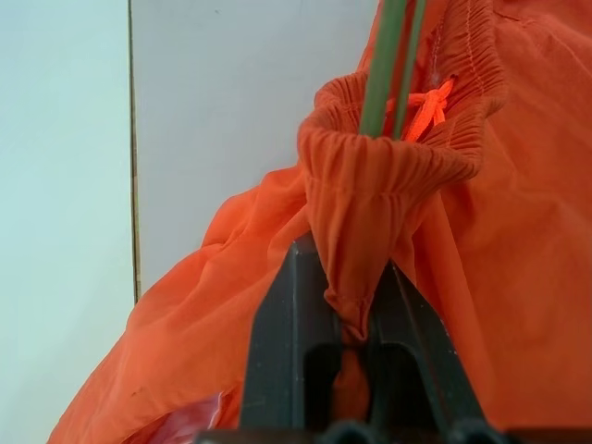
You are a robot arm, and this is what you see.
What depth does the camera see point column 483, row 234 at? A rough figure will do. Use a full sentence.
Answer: From the viewpoint of this photo, point column 483, row 234 is 12cm away.
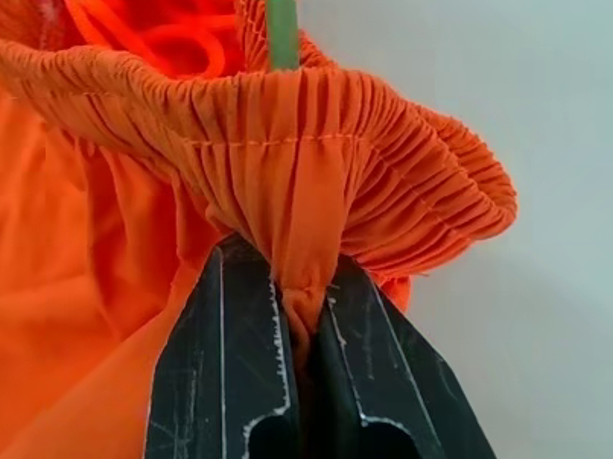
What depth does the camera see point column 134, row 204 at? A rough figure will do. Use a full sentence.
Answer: From the viewpoint of this photo, point column 134, row 204 is 12cm away.
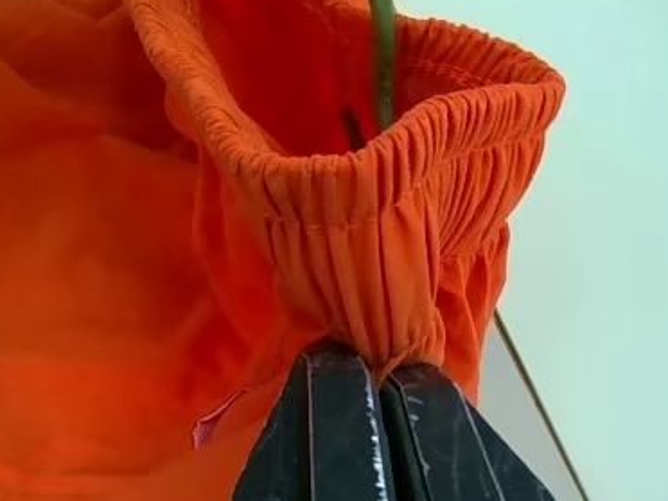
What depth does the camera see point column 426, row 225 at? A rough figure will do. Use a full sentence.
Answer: From the viewpoint of this photo, point column 426, row 225 is 9cm away.
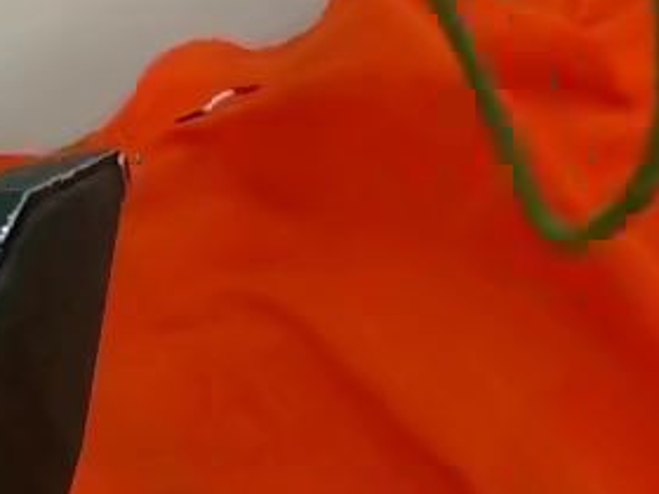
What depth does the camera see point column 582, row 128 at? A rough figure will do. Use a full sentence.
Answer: From the viewpoint of this photo, point column 582, row 128 is 27cm away.
